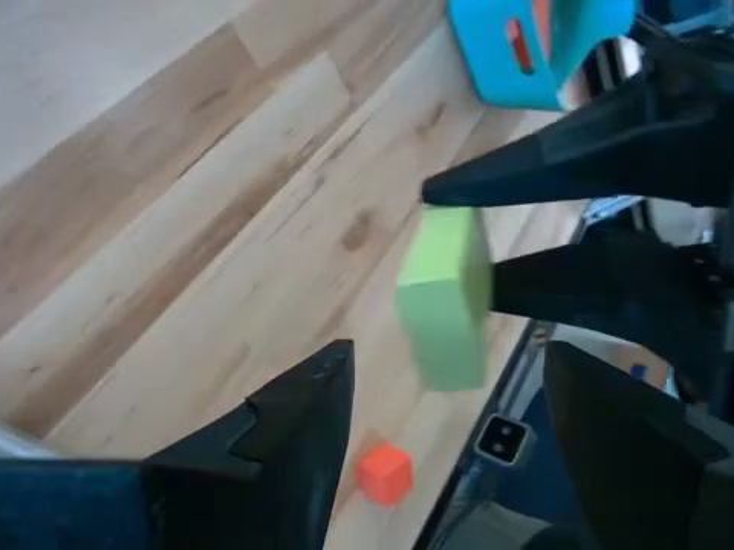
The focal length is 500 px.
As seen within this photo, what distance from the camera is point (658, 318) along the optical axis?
0.148 m

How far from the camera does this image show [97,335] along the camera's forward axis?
0.810 feet

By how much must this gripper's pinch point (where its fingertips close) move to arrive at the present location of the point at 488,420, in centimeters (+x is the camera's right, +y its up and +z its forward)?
(10.0, -12.4, 36.9)

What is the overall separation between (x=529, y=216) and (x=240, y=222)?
13.32 inches

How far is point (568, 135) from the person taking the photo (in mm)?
139

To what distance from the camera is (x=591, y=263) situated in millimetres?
165

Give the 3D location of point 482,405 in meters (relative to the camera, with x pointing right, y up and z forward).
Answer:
(0.118, -0.133, 0.493)

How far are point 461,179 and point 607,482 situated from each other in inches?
3.62

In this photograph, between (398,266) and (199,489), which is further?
(398,266)

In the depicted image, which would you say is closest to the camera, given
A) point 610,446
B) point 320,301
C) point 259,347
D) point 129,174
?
point 610,446

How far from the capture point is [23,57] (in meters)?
0.218

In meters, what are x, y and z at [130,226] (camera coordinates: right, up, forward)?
(-0.115, 0.024, 0.253)

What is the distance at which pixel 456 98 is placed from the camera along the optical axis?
41.6 cm

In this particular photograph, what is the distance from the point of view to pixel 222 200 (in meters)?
0.283

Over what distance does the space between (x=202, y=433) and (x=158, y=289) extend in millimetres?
215

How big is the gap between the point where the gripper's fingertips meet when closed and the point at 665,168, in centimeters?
8.2

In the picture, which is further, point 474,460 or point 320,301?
point 474,460

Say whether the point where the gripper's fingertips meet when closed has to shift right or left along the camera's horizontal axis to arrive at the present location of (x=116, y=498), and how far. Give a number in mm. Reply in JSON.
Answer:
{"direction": "left", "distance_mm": 38}

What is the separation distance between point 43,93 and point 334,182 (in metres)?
0.162

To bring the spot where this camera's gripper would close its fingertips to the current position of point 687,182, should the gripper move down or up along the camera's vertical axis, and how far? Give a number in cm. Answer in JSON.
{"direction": "up", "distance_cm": 4.6}

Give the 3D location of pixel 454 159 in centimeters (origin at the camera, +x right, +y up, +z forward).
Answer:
(7.6, 9.9, 42.2)

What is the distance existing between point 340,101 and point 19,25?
0.171 metres

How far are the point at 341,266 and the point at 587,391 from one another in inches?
10.73

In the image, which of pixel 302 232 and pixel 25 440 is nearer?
pixel 25 440

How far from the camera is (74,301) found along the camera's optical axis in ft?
0.785

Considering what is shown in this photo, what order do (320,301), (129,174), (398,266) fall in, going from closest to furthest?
1. (129,174)
2. (320,301)
3. (398,266)

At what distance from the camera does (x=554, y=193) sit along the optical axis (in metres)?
0.141
